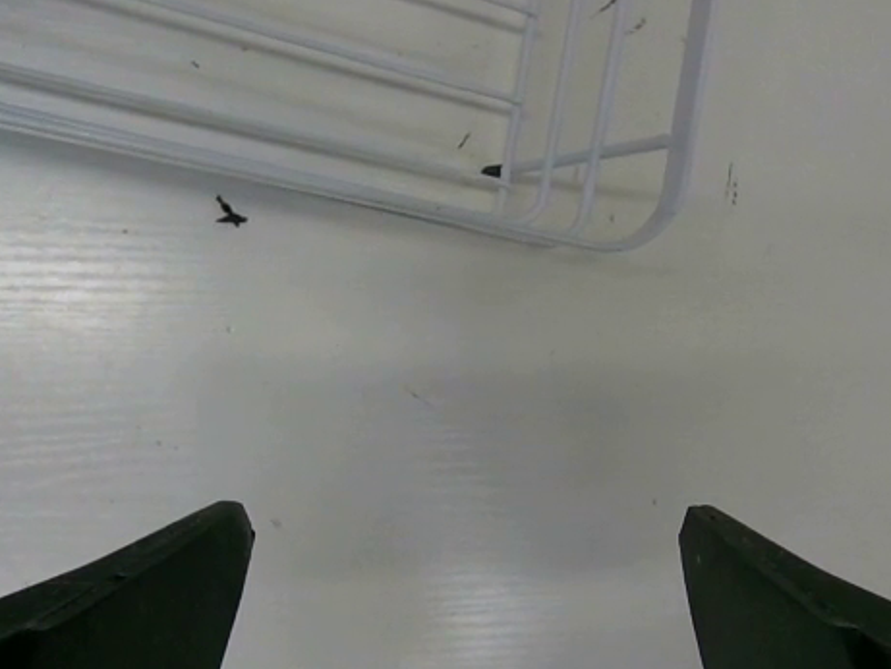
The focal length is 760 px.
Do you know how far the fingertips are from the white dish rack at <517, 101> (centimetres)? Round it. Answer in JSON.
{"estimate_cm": 19}

